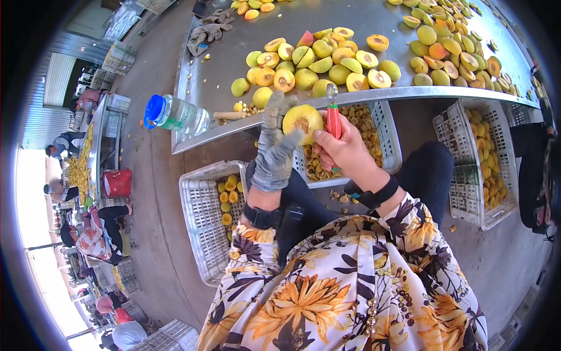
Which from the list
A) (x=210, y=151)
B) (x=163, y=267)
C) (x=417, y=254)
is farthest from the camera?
(x=163, y=267)

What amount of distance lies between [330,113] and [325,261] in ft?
0.724

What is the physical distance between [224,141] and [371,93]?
2.827 feet

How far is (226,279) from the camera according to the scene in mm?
272

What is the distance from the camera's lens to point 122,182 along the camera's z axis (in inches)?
47.26

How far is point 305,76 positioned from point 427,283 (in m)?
0.488

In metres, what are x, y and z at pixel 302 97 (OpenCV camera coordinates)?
(0.036, -0.218, 0.433)

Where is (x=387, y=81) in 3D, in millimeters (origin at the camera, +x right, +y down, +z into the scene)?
(235, -237, 335)

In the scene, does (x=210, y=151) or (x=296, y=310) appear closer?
(x=296, y=310)

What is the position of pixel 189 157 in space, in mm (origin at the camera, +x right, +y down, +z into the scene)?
(-639, -155, 1026)

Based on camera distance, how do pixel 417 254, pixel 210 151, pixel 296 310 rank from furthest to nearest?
pixel 210 151, pixel 417 254, pixel 296 310

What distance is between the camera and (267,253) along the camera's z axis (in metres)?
0.320

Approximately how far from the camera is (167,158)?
1.086m

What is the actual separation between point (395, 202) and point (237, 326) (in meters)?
0.283

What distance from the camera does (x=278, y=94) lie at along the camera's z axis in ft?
0.831

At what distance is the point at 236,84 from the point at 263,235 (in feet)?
1.357

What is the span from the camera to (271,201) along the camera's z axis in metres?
0.299

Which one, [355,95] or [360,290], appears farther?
[355,95]

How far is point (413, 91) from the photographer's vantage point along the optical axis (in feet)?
0.991

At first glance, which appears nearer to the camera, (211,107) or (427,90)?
(427,90)

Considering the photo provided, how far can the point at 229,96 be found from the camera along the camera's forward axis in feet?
1.588

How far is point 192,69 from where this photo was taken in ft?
1.780

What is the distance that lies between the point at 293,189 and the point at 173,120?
0.450 meters
